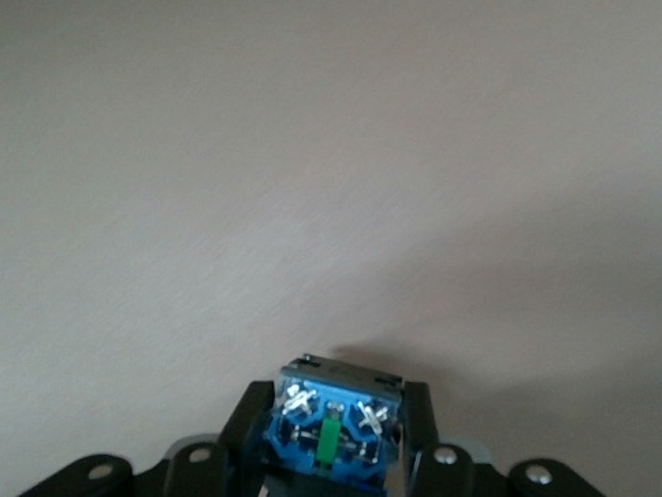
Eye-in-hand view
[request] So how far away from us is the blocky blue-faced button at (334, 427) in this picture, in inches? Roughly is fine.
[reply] 6 in
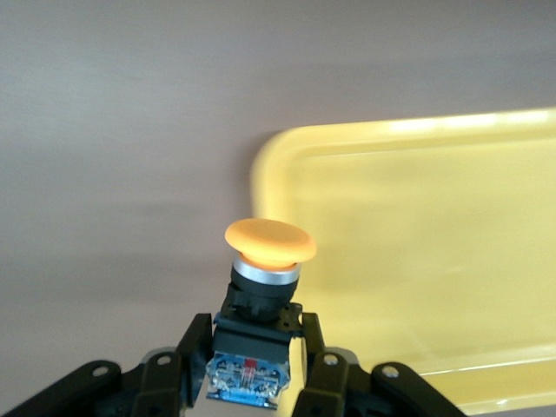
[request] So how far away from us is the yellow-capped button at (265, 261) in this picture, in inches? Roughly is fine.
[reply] 5 in
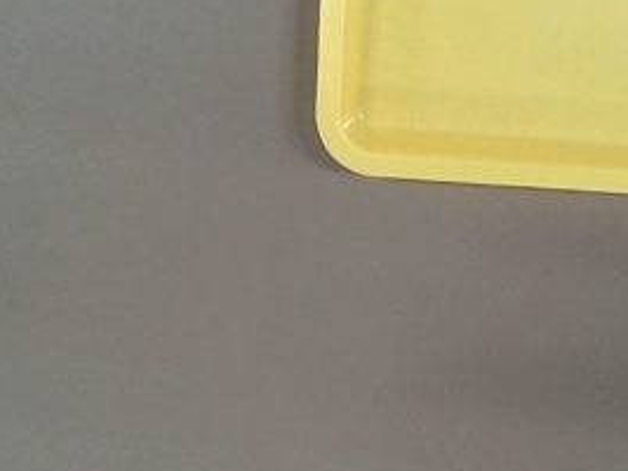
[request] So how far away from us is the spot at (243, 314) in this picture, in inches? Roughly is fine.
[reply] 24 in
